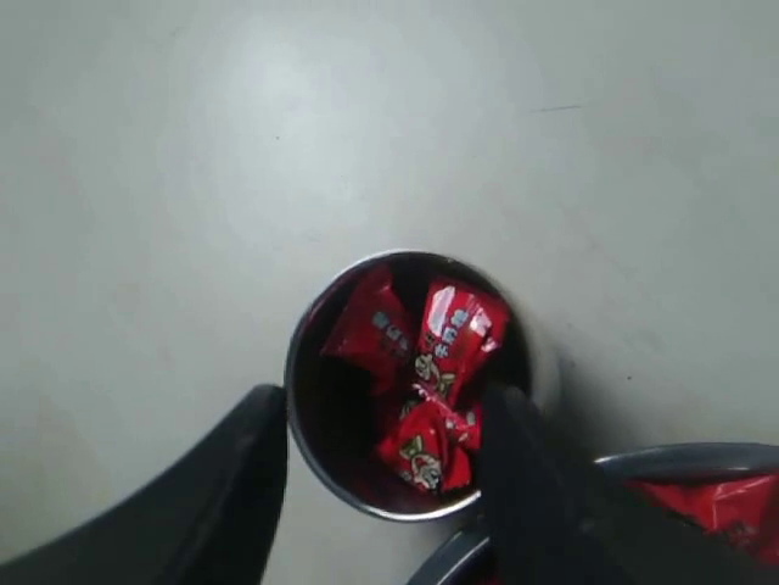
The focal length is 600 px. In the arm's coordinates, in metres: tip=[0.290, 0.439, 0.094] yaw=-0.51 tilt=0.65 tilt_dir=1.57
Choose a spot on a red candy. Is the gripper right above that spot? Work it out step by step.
Red candy: pixel (371, 332)
Spot straight below the gripper: (432, 418)
Offset right in the picture ≈ -0.017 m
Offset up in the picture ≈ 0.022 m
Picture right, in the arm's axes = (cos(yaw), sin(yaw)) = (cos(-0.51), sin(-0.51)) = (0.873, -0.488)
Picture up, in the arm's axes = (-sin(yaw), cos(yaw)) = (0.488, 0.873)
Move = offset right · picture right + offset up · picture up = -0.017 · (0.873, -0.488) + 0.022 · (0.488, 0.873) = (-0.004, 0.028) m
Goal = tip + move = (0.290, 0.439) + (-0.004, 0.028) = (0.286, 0.467) m
Distance to move = √((-0.004)² + 0.028²) = 0.028 m
Lined up (within 0.02 m)? 0.028 ≥ 0.02, so no
